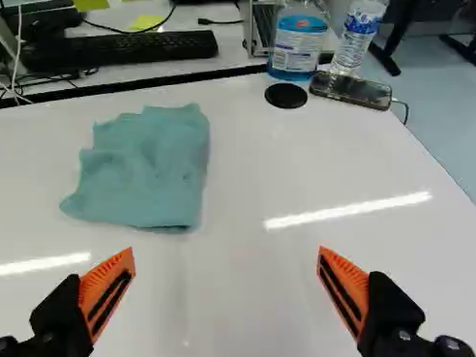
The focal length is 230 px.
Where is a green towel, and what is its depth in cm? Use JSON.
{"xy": [140, 169], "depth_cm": 35.4}
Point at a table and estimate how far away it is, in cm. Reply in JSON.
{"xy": [252, 348], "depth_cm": 24.7}
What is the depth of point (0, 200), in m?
0.348
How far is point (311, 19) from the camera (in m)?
0.421
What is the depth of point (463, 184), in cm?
132.8
